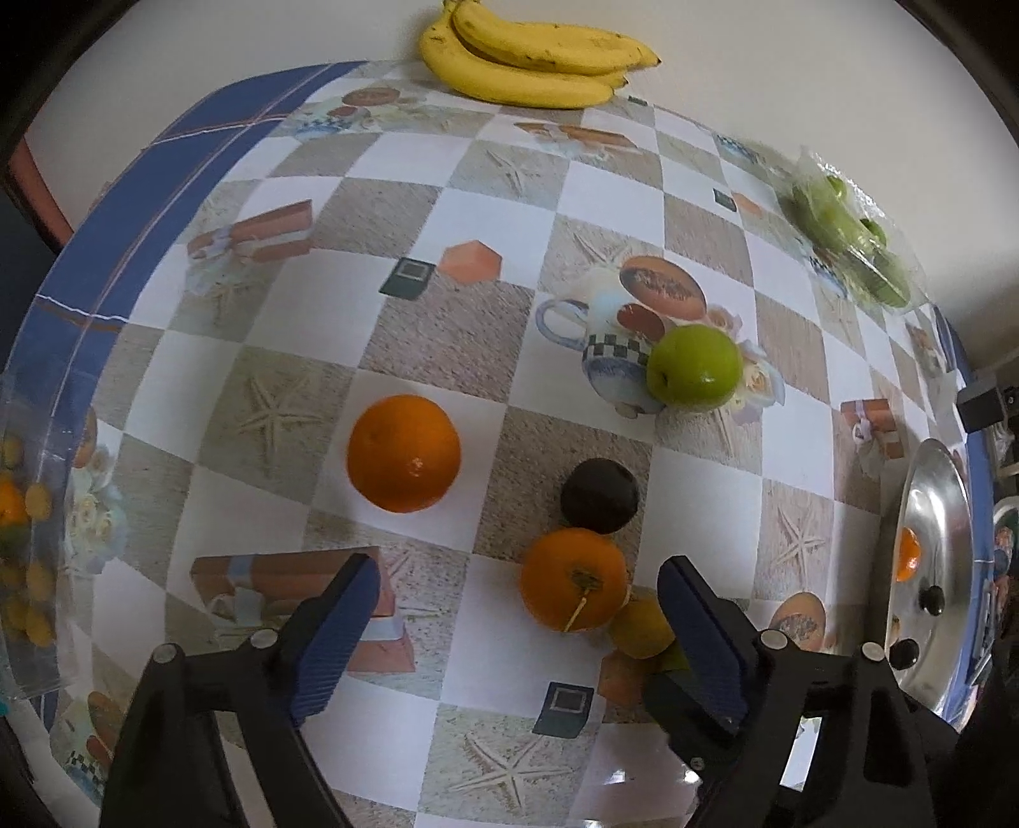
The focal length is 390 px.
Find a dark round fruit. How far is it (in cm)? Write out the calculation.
Pixel: (599, 499)
Edges: (563, 485), (638, 505)
Apparent span = √((638 − 563)² + (505 − 485)²) = 78 px
Real span ≈ 2.8 cm
Depth = focal length × real span / apparent span = 390 × 2.8 / 78 = 14.0 cm
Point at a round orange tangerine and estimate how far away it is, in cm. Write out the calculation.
Pixel: (405, 444)
Edges: (403, 395), (403, 512)
Apparent span = 512 − 395 = 117 px
Real span ≈ 3.8 cm
Depth = focal length × real span / apparent span = 390 × 3.8 / 117 = 12.7 cm
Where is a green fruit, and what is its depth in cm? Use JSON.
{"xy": [695, 366], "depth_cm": 14.0}
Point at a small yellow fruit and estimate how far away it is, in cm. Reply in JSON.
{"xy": [642, 634], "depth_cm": 12.3}
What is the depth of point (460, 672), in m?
0.128
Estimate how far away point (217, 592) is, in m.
0.119
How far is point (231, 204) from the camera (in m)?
0.167
